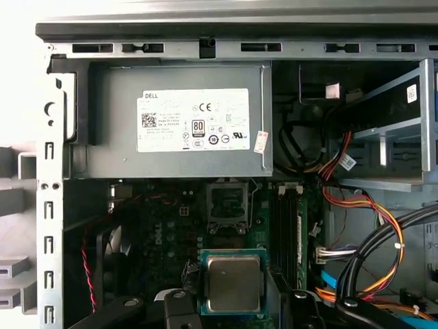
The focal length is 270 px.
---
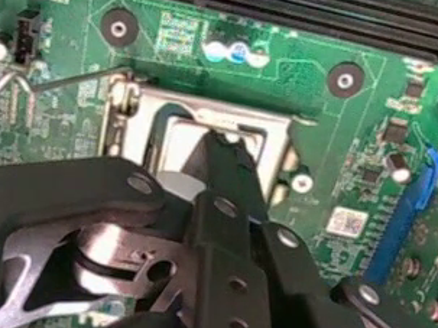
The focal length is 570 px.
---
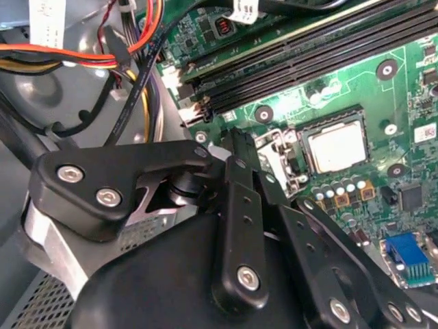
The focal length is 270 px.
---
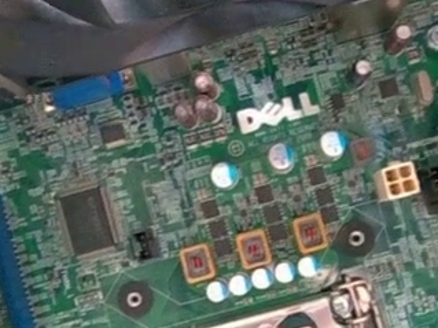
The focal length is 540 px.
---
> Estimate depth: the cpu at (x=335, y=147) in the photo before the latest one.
176 mm
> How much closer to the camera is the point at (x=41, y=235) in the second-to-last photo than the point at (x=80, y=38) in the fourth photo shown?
50 mm
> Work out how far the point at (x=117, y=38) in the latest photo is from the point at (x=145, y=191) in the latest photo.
65 mm
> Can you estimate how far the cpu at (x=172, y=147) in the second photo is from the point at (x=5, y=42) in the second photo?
63 mm
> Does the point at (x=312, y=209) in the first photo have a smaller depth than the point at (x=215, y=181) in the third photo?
No
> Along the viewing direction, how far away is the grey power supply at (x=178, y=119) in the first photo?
188 mm
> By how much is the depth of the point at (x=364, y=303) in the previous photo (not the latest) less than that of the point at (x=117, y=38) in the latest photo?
43 mm
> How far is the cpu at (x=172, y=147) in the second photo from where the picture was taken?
196 mm
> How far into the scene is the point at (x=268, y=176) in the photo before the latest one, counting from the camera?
127 mm
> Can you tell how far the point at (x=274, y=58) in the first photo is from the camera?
181 mm
